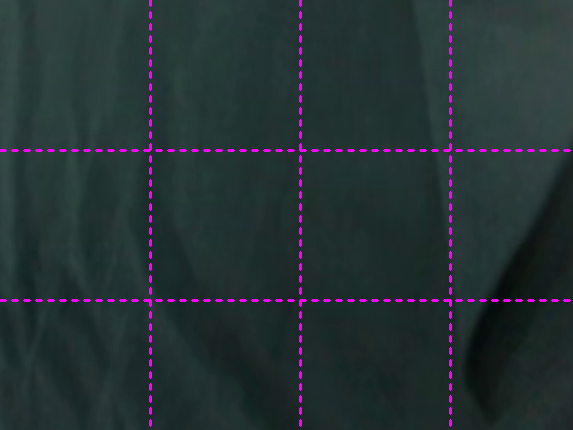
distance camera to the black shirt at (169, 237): 10.2 inches
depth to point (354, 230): 9.2 inches
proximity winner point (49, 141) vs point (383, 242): point (383, 242)
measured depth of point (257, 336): 9.4 inches
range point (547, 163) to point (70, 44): 6.5 inches
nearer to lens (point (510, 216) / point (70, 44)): point (510, 216)
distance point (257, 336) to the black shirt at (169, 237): 1.7 inches
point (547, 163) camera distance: 8.4 inches
